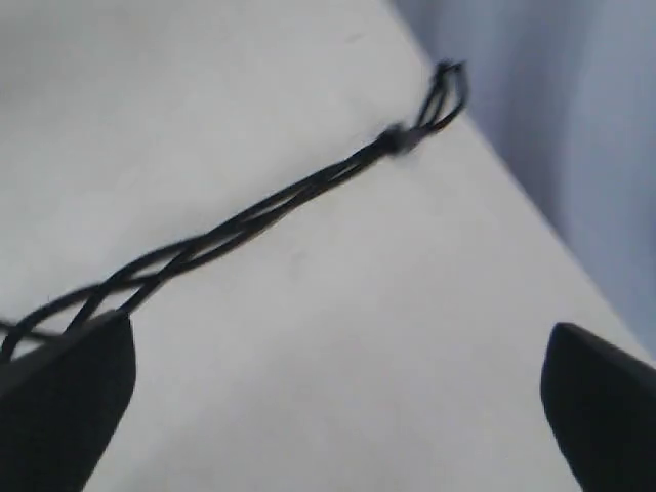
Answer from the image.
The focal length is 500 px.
Does the surface at (600, 460) fall at a range of less than 0.2 metres from the camera? Return JSON.
Answer: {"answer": true}
Depth-wise, which is further back, the surface at (245, 273) or the surface at (589, 336)? Return JSON.
Answer: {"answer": "surface at (245, 273)"}
Looking at this photo, is the surface at (104, 105) or the surface at (500, 290) farther from where the picture was taken? Return JSON.
Answer: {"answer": "surface at (500, 290)"}
